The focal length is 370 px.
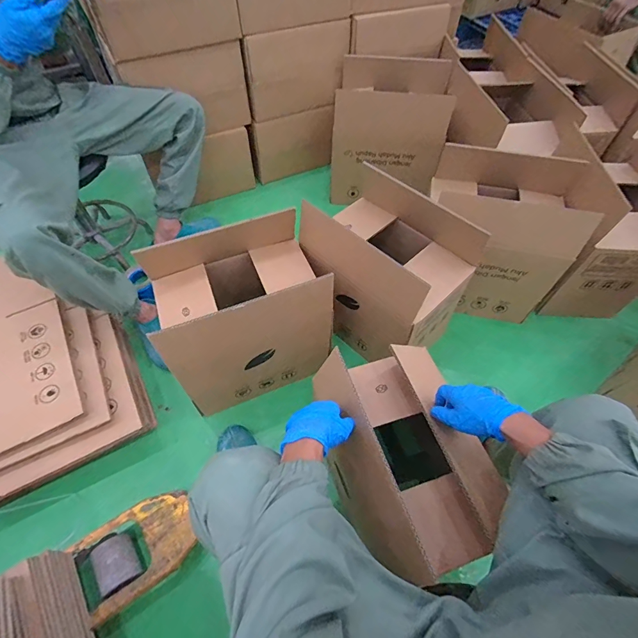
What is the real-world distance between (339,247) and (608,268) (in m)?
0.749

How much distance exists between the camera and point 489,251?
959 mm

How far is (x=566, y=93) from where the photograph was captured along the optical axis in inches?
44.26

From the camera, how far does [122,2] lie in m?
1.005

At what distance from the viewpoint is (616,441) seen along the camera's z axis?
46.4cm

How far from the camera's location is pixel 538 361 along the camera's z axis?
1110 mm

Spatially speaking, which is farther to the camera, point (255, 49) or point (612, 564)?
point (255, 49)

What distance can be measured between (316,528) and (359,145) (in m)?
1.193

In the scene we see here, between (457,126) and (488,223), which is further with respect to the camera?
(457,126)

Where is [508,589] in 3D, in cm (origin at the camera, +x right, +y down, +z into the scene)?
(23.9, 34.1, 46.6)

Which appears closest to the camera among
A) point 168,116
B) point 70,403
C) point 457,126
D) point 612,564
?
point 612,564

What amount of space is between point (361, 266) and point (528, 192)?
627 mm

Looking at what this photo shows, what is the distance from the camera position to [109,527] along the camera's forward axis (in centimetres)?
77.5

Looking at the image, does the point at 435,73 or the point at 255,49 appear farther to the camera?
the point at 435,73

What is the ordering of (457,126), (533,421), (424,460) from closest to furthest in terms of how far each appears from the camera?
1. (533,421)
2. (424,460)
3. (457,126)

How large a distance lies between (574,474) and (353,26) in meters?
1.393

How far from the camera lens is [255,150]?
1.385 meters

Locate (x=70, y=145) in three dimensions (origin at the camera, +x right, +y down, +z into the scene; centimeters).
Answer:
(-61.6, -43.0, 91.7)

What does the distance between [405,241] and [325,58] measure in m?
0.726

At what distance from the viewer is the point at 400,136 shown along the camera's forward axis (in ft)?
3.963

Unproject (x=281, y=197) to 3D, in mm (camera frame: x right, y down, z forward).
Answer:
(-154, -498, 1515)

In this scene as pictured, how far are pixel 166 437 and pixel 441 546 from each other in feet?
2.344

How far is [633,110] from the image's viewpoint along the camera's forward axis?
4.407 feet
